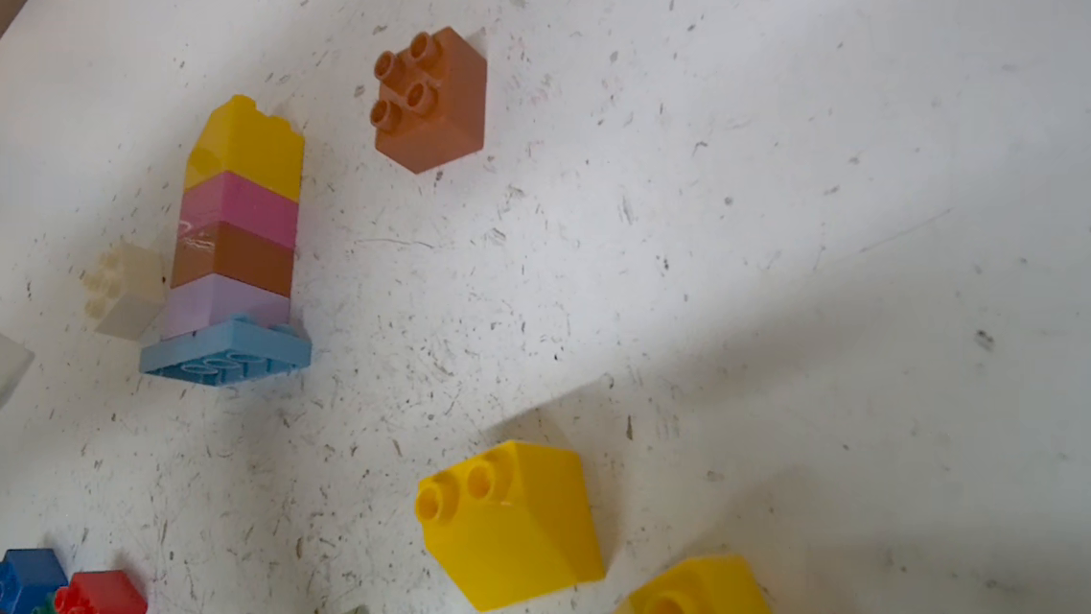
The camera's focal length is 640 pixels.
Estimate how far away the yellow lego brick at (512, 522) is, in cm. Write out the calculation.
Real size ≈ 4.1 cm
Opposite edges: (427, 547), (586, 501)
Size in pixels = √((586 - 427)² + (547 - 501)²) = 166 px
Distance = focal length · real size / size in pixels = 640 · 4.1 / 166 = 15.8 cm
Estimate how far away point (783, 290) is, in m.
0.15
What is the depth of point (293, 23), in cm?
30.6
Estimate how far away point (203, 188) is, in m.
0.25
